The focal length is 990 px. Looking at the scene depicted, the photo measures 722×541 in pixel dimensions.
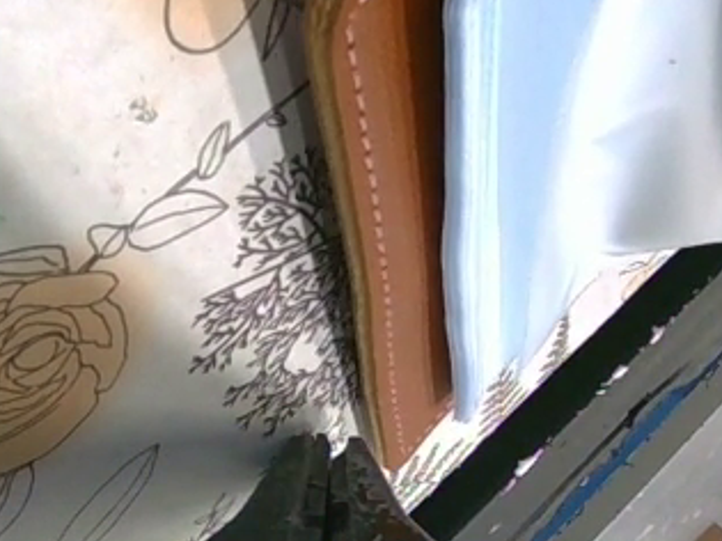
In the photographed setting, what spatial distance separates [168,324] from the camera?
0.108 metres

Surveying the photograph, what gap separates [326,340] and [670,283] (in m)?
0.142

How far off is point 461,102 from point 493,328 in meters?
0.046

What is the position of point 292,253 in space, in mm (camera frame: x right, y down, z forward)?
(-8, -2, 117)

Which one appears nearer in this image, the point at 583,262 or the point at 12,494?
the point at 12,494

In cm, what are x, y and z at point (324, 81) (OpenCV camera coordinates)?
(-0.4, -1.8, 9.7)

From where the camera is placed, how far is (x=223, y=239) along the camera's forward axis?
106 mm

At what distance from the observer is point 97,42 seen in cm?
8.0

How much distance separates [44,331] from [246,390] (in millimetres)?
38

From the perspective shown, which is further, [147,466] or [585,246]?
[585,246]

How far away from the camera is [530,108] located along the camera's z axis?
11.6 centimetres

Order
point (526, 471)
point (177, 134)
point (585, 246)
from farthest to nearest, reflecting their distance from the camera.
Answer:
1. point (526, 471)
2. point (585, 246)
3. point (177, 134)

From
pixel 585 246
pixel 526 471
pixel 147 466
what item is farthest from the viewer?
pixel 526 471

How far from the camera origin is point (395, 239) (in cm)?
11.8

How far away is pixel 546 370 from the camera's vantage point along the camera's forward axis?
212 millimetres

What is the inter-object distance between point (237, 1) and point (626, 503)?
0.304 m

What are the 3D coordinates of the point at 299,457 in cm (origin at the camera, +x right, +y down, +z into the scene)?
(-0.8, 2.4, 12.7)

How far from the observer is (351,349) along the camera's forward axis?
0.142 m

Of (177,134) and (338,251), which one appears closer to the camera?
(177,134)

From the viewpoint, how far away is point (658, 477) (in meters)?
0.377

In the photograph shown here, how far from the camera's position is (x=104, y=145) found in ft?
0.284

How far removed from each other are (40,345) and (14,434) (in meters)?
0.011
